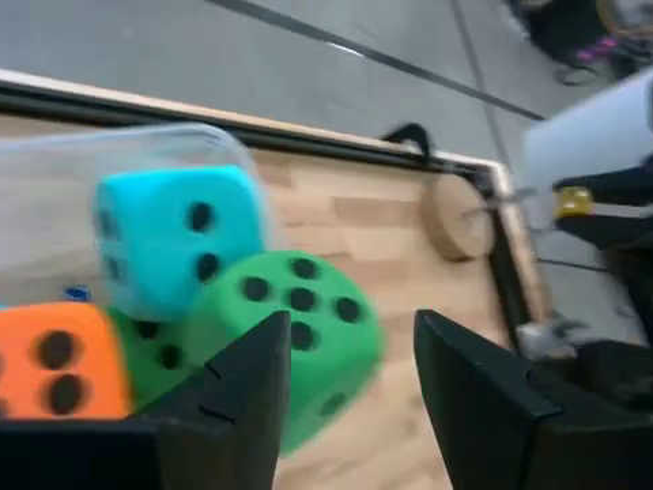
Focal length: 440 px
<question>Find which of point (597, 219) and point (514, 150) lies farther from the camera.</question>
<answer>point (514, 150)</answer>
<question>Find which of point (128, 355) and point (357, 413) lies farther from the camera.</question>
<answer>point (357, 413)</answer>
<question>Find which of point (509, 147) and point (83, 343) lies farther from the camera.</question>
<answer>point (509, 147)</answer>
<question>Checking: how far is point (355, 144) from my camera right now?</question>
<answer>609 mm</answer>
